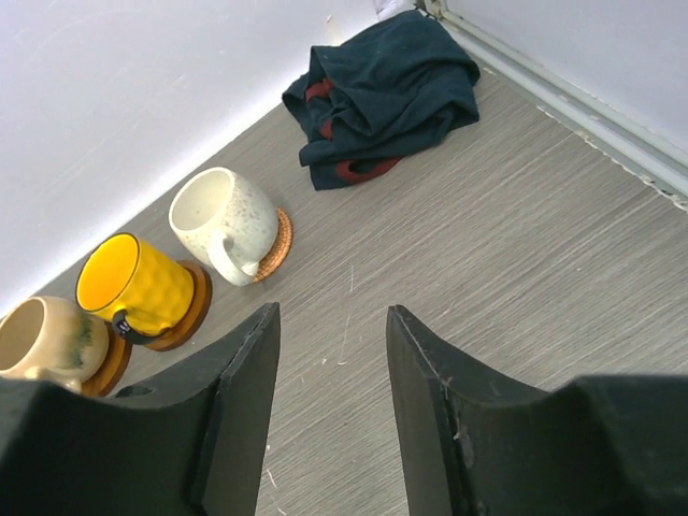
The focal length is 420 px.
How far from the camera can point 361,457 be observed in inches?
12.67

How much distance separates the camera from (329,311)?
1.294ft

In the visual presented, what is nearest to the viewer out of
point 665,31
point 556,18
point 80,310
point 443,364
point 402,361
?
point 443,364

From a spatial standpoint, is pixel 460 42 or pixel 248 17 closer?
pixel 460 42

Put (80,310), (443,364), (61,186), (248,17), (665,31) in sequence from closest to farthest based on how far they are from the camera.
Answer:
(443,364), (665,31), (80,310), (248,17), (61,186)

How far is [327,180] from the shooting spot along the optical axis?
460 mm

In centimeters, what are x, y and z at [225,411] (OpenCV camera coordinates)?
(-2.1, 2.8, 8.0)

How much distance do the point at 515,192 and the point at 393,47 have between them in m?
0.200

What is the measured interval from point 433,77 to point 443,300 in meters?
0.225

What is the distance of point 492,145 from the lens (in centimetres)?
39.7

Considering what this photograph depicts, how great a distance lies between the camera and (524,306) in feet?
1.045

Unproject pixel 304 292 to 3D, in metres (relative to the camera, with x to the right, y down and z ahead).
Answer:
(-0.033, 0.030, 0.418)

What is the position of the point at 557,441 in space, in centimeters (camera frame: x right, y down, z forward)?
(2.1, 1.7, 4.1)

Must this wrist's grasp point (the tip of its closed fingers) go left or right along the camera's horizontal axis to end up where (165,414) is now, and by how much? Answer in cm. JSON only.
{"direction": "left", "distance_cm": 2.0}

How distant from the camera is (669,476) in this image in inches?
1.18

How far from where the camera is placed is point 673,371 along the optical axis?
0.260 m

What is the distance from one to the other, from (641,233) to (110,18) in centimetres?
55.7

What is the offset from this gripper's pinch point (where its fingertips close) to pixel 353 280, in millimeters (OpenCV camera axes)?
(16, -2, 250)

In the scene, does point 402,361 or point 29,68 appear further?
point 29,68

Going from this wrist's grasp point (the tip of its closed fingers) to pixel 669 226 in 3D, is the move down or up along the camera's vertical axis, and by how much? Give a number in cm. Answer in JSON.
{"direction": "up", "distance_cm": 4.4}

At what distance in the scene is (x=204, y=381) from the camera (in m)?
0.080

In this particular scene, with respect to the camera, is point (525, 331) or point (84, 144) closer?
point (525, 331)

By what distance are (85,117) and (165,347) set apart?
0.309 meters

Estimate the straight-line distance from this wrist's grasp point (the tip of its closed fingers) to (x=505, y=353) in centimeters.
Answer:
20.9

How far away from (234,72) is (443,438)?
0.581 meters

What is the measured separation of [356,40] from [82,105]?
0.344 metres

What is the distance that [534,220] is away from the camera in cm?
34.5
